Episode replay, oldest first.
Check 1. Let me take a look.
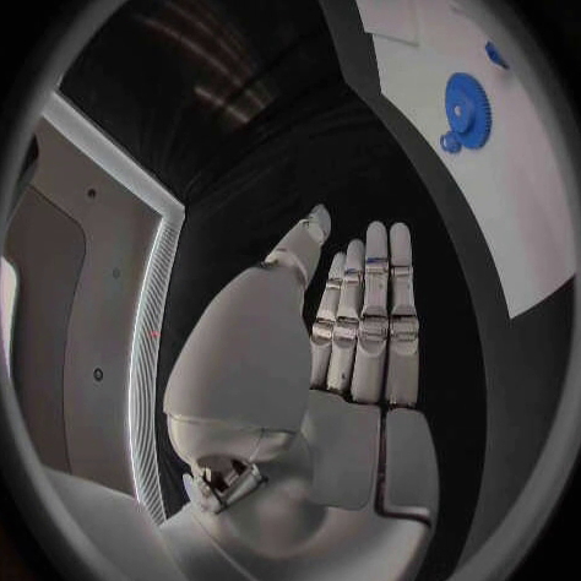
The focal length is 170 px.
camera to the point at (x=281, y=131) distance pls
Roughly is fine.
96 cm
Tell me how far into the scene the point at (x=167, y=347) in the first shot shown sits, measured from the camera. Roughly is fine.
117 cm
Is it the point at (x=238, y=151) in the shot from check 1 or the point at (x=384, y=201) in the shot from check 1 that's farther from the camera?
the point at (x=238, y=151) in the shot from check 1
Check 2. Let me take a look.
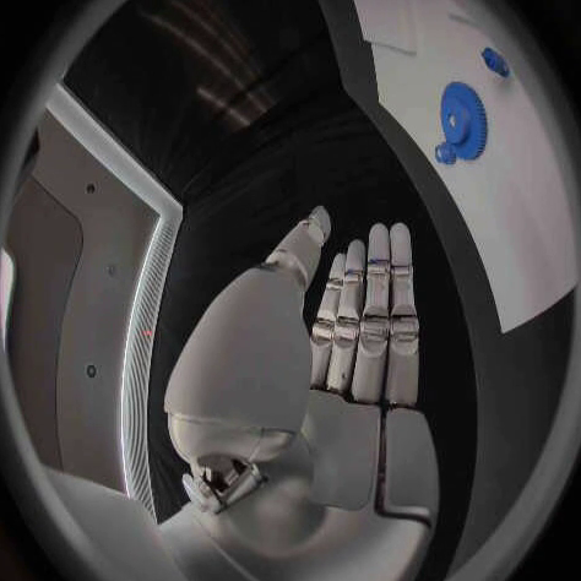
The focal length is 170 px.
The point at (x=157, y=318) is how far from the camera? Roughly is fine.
124 cm
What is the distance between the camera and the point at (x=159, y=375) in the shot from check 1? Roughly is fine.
116 cm
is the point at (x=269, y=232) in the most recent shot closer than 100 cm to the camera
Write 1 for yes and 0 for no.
1
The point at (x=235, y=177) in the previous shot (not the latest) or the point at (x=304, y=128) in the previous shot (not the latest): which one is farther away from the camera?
the point at (x=235, y=177) in the previous shot (not the latest)
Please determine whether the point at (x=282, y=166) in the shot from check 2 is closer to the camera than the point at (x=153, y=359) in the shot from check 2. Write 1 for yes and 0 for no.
1
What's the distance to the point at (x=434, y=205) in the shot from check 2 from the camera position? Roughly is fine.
15 cm
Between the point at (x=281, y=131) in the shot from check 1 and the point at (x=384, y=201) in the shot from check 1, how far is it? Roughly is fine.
84 cm
